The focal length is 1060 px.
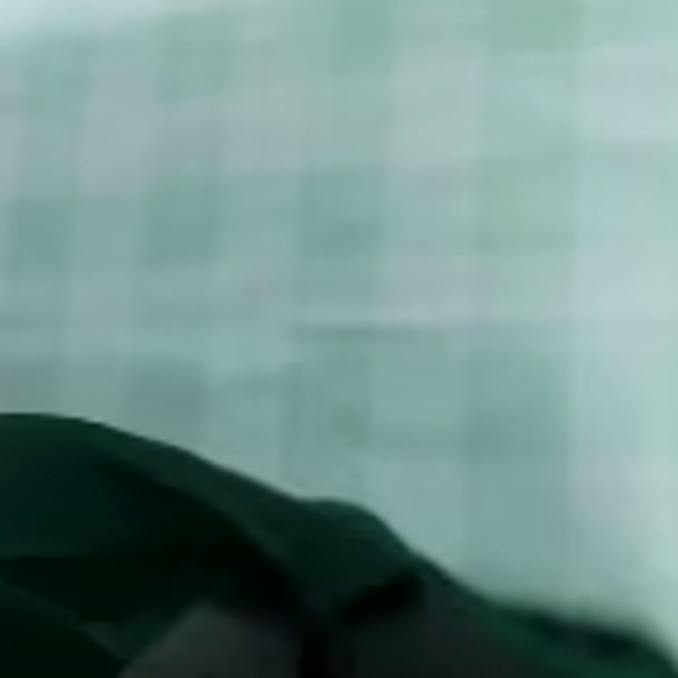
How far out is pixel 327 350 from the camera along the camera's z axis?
0.441 meters

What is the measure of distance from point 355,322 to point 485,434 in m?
0.072

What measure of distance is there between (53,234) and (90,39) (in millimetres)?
98

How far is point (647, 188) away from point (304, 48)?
0.164 m

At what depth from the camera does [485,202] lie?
42.6 centimetres

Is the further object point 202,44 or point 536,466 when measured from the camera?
point 202,44

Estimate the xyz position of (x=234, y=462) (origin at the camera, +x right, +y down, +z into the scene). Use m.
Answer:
(-0.044, 0.052, 0.449)

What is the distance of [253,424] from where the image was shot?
449 millimetres

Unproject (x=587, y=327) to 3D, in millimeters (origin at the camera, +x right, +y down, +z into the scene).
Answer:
(93, -4, 401)

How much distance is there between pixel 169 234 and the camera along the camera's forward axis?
48.1 centimetres

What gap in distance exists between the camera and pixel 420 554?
0.410 m

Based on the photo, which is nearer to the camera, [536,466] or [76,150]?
[536,466]

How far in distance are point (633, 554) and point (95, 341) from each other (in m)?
0.253

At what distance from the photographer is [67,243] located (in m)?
0.502

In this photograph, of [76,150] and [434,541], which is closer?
[434,541]

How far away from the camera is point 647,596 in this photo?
373 mm

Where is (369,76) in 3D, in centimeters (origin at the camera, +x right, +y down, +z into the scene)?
(1.3, -11.2, 45.6)

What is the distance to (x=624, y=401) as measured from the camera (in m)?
0.390

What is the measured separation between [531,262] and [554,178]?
0.112 feet

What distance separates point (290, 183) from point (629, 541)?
20.4cm

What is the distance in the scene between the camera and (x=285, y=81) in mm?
471
